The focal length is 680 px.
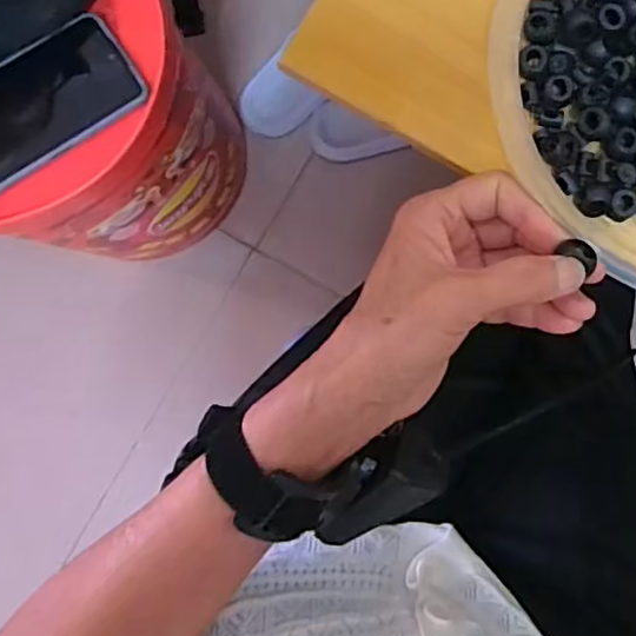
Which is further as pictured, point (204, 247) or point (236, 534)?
point (204, 247)

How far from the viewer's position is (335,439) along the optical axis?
286mm

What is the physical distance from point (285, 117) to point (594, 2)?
563 millimetres

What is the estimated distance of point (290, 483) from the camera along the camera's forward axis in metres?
0.292

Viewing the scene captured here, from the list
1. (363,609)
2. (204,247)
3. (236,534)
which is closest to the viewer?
(236,534)

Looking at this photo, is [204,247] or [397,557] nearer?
[397,557]

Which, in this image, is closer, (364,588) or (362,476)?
(362,476)

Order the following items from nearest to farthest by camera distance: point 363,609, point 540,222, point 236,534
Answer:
point 540,222 < point 236,534 < point 363,609

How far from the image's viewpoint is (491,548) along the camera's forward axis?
0.445 m

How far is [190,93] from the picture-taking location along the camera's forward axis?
0.599 metres

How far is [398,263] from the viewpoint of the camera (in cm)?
27.6

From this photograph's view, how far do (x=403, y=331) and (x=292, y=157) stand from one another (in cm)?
62.7

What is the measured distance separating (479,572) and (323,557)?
3.46 inches

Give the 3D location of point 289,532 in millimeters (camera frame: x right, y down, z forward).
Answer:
(-9, 89, 307)

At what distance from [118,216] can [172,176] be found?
0.059 m

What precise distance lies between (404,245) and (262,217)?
609mm

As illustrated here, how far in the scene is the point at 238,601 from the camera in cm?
35.7

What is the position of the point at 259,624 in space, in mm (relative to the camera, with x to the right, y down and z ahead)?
(-24, 142, 352)

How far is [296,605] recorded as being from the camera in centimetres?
35.9

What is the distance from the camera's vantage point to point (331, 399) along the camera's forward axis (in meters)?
0.279

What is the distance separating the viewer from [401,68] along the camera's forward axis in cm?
33.6

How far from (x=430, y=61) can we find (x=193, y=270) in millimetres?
566

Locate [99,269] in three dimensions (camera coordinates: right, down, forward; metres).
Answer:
(-0.258, -0.067, 0.884)
